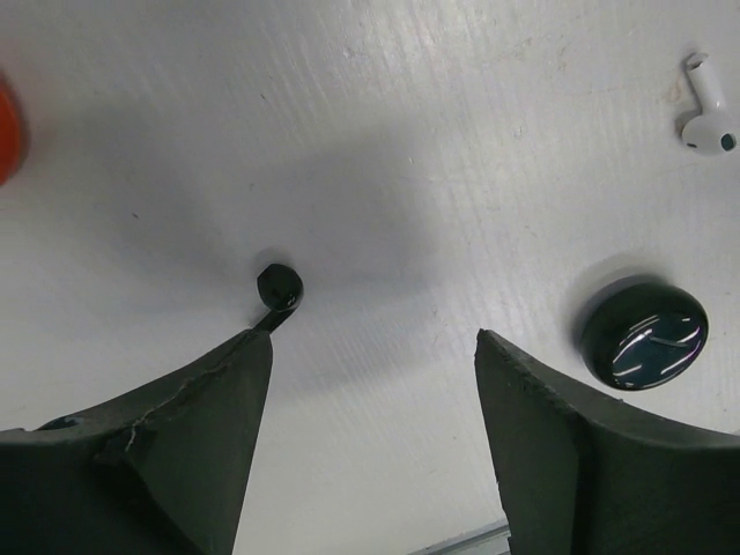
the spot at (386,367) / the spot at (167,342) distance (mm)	86
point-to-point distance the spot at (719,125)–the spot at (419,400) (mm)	148
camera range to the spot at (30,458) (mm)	47
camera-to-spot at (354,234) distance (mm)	156
